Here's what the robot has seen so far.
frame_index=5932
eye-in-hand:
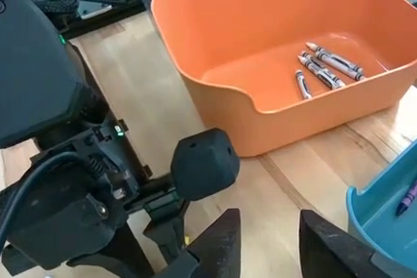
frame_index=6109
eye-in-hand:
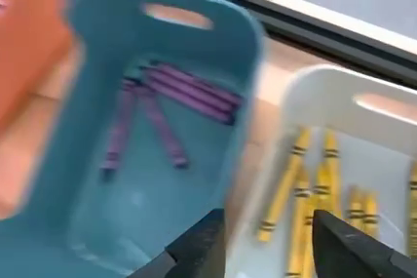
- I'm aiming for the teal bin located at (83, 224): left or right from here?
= left
